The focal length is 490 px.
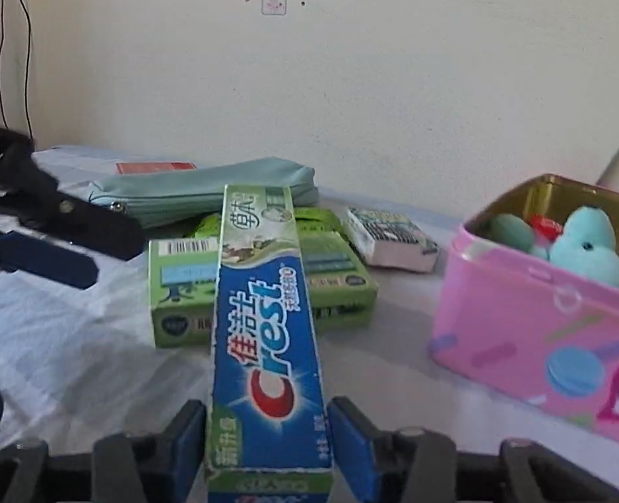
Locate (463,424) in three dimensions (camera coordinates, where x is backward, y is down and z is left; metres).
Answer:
(-0.205, 0.077, -0.071)

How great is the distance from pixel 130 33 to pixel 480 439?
0.695m

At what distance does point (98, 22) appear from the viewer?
2.186ft

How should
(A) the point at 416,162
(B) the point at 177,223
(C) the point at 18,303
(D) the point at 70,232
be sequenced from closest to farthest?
(D) the point at 70,232, (C) the point at 18,303, (B) the point at 177,223, (A) the point at 416,162

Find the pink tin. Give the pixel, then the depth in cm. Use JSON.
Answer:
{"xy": [611, 371], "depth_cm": 18.8}

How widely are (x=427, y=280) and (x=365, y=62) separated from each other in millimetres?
287

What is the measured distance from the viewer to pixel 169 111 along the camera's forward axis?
66.5cm

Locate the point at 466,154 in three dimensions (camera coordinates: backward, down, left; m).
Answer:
(-0.501, -0.105, -0.168)

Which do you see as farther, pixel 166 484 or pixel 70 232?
pixel 70 232

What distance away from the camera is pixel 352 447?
11.1 centimetres

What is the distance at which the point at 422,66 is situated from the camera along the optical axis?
491mm

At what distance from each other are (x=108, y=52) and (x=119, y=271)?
51.1cm

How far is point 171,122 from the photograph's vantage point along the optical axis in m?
0.669

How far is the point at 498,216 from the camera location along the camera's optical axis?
0.306 meters

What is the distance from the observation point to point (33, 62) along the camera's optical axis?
2.505ft

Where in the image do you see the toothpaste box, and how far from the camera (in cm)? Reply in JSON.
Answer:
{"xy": [268, 332], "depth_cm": 15.6}

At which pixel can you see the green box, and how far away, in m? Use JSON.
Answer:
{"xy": [181, 305], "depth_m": 0.243}

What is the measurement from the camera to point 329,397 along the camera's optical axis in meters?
0.220

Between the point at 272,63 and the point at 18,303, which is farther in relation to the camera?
the point at 272,63

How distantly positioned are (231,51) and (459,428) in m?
0.534
